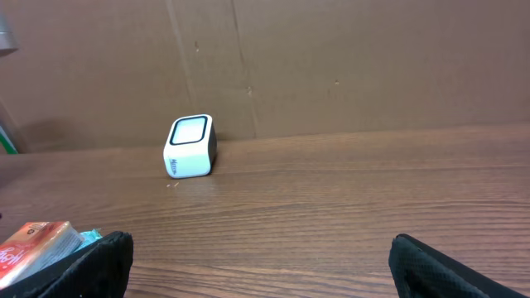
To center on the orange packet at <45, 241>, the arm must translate left.
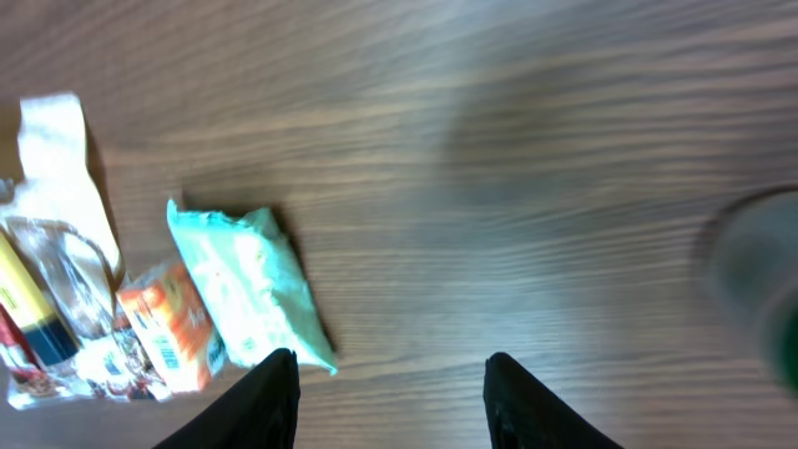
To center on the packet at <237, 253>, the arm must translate left.
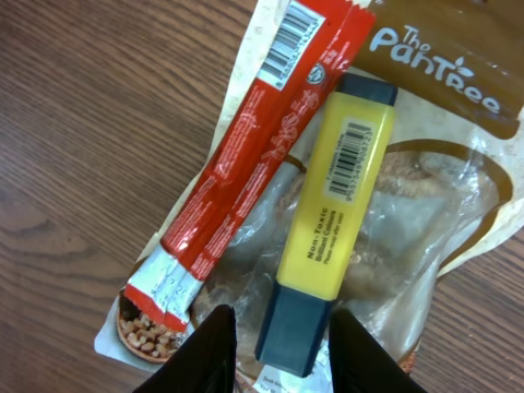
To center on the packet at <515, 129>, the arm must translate right.
